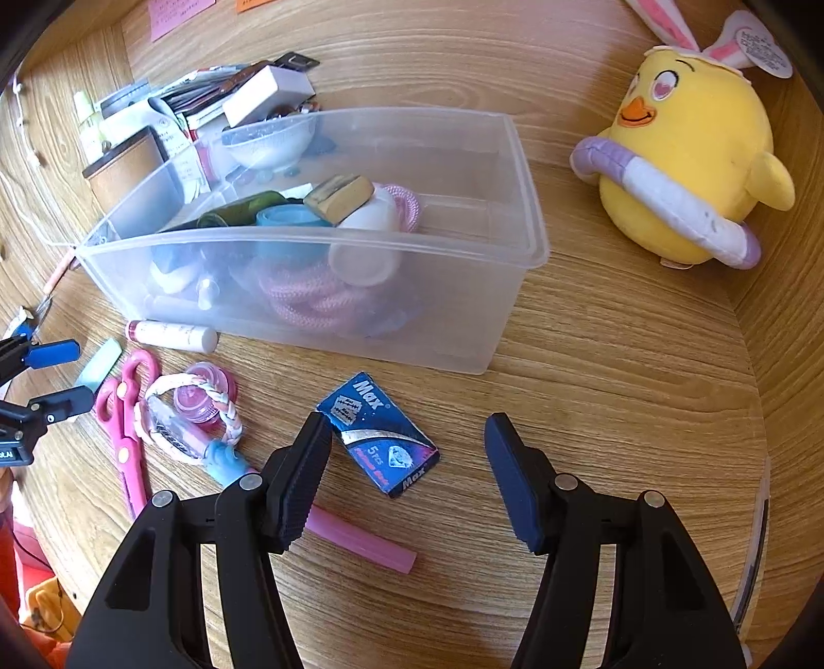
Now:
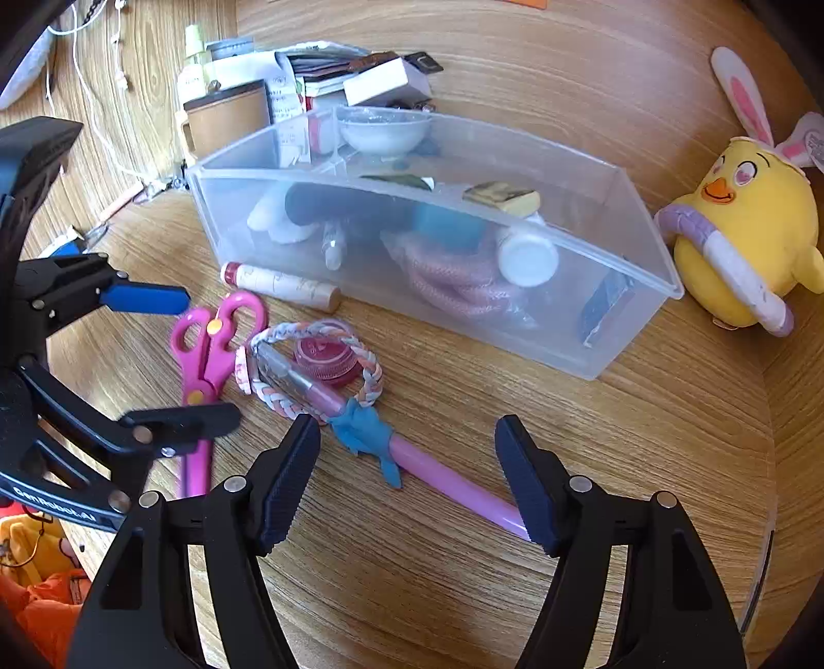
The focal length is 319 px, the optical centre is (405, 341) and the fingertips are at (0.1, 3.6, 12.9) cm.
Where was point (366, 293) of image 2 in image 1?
[239, 326]
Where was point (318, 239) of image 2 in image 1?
[195, 283]
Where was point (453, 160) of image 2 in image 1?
[343, 152]
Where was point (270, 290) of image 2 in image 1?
[161, 342]
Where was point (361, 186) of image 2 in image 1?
[197, 238]
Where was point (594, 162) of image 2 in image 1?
[478, 116]
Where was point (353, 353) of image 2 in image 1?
[210, 397]
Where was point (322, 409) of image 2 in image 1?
[195, 451]
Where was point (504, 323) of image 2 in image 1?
[364, 330]
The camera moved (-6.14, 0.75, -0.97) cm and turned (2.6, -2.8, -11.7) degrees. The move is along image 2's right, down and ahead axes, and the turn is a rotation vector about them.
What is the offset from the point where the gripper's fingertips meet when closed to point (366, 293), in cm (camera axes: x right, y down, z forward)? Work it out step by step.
Match in image 1: (239, 326)
Lens distortion: too large to triangulate
Estimated depth ≈ 16.8 cm
Right of the camera = (x − centre x) × depth / focal length = (366 − 405) × 16.8 / 319 = -2.1 cm
Down from the camera = (y − centre y) × depth / focal length = (293 − 341) × 16.8 / 319 = -2.5 cm
From the fingertips = (right, down, depth) − fingertips = (-2.1, -2.5, 16.8) − (0.1, 3.6, 12.9) = (-2.2, -6.1, 3.9) cm
Is that point where the fingertips would close? no
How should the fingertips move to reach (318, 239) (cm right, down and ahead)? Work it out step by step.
Match in image 1: (195, 283)
Lens distortion: too large to triangulate
Estimated depth ≈ 14.8 cm
Right of the camera ≈ -4.3 cm
Down from the camera ≈ -5.1 cm
From the fingertips = (right, down, depth) − fingertips = (-4.3, -5.1, 14.8) − (0.1, 3.6, 12.9) = (-4.4, -8.7, 1.9) cm
Is that point where the fingertips would close? no
